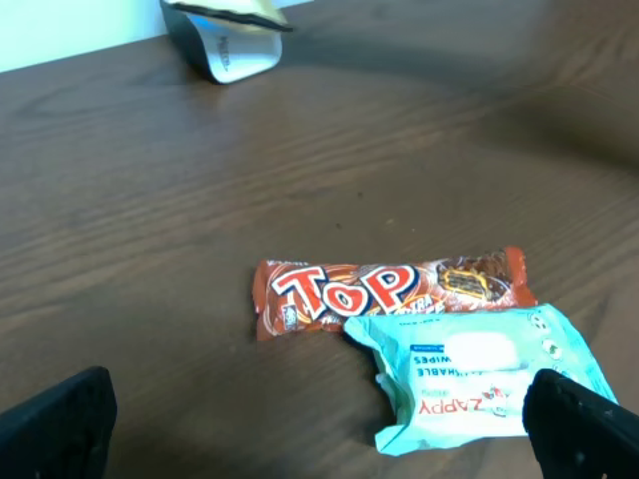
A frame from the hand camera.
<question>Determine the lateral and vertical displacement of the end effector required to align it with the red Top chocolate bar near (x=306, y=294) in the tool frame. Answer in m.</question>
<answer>Go 0.005 meters left and 0.070 meters down.</answer>
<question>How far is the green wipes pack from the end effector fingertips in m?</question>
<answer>0.137 meters away.</answer>
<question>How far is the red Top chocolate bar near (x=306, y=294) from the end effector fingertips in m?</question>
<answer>0.162 meters away.</answer>
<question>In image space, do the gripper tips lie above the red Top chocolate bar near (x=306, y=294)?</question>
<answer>No.</answer>
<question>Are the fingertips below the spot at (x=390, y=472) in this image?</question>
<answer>No.</answer>
